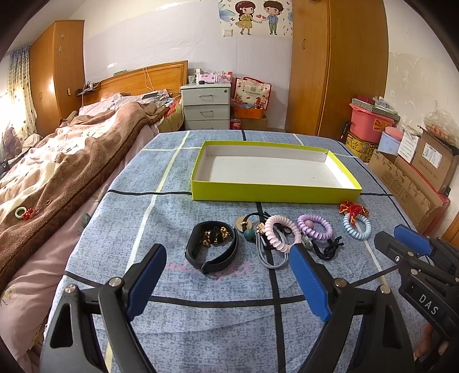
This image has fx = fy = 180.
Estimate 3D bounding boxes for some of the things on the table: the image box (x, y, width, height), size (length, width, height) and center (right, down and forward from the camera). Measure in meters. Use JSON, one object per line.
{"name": "purple spiral hair tie", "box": [297, 215, 36, 25], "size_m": [0.050, 0.044, 0.015], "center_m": [0.110, 0.051, 0.200]}

